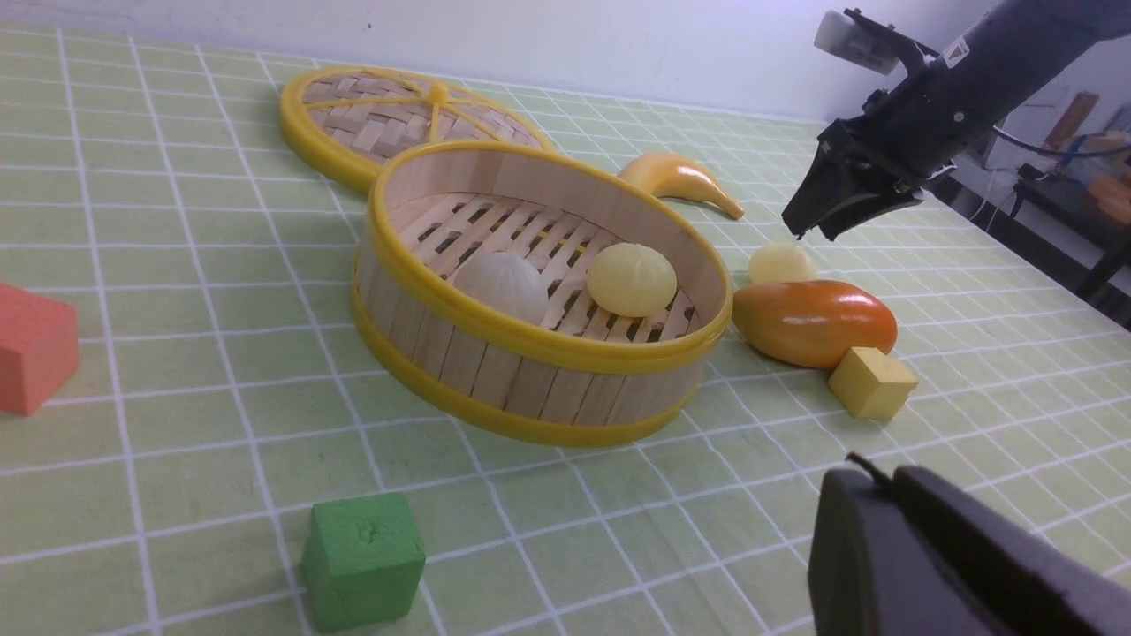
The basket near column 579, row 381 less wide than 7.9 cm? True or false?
False
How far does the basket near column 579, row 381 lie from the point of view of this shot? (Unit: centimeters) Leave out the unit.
38.4
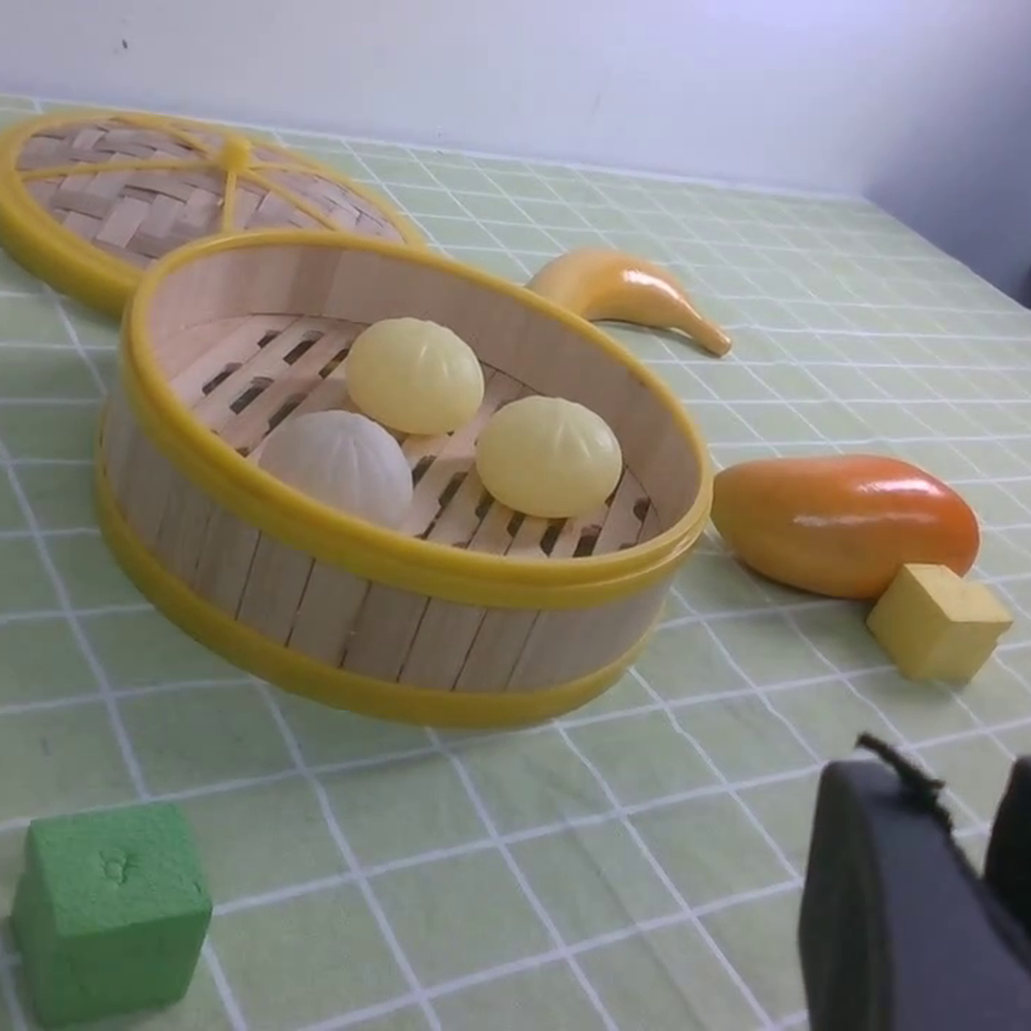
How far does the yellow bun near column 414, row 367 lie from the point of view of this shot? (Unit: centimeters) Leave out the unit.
47.4
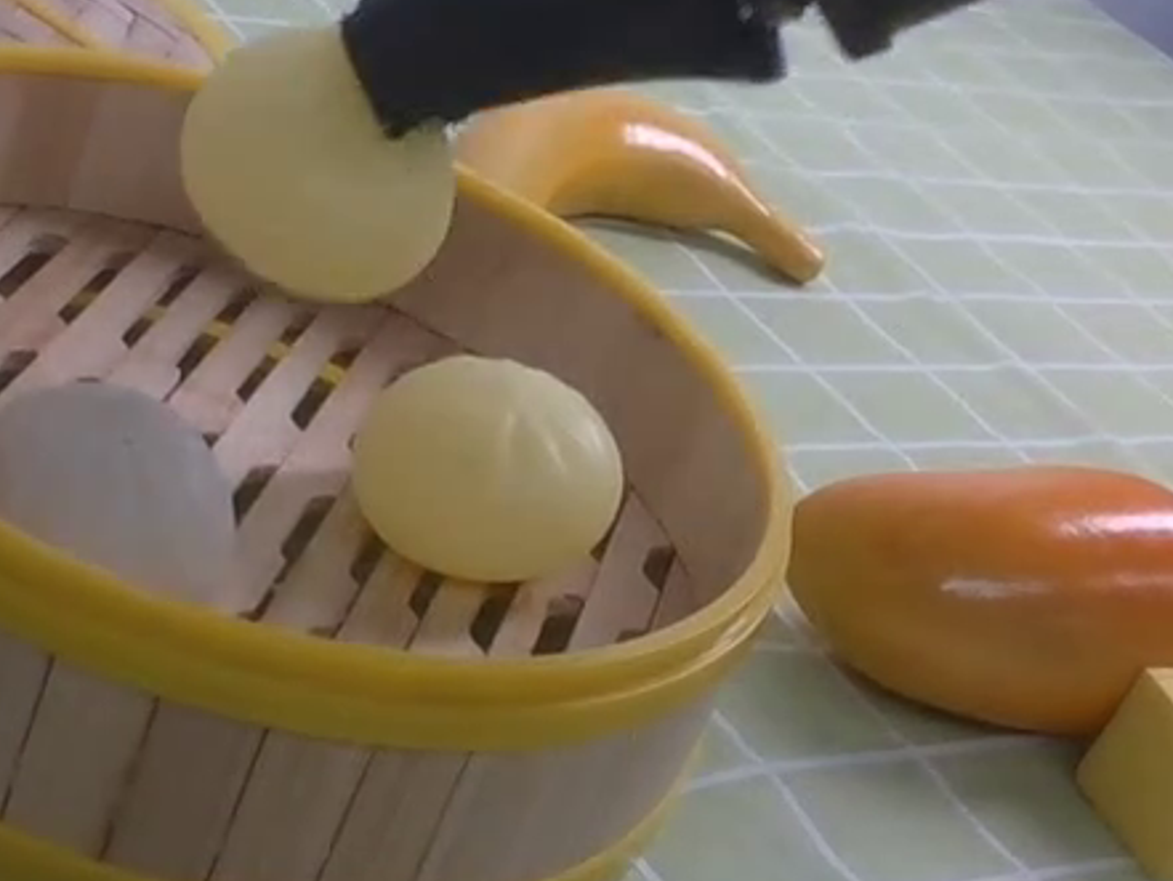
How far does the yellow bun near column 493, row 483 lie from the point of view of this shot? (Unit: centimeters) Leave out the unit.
45.6
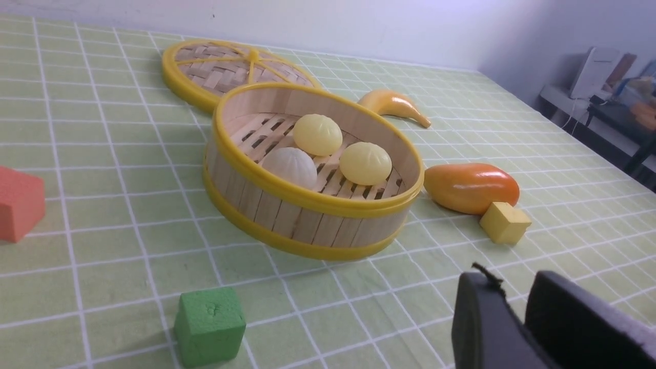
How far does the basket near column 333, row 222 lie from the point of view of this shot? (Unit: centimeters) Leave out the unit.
38.5
